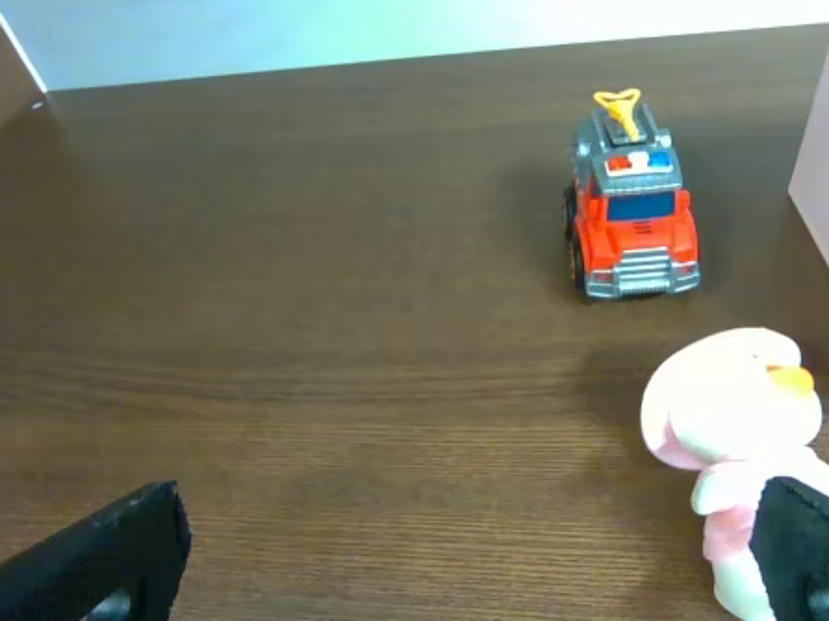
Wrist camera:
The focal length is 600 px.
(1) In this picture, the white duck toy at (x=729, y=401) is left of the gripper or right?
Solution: Right
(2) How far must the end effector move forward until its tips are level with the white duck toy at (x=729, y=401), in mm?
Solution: Approx. 106 millimetres
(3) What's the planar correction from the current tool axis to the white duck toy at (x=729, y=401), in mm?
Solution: 91 millimetres to the right and 55 millimetres down
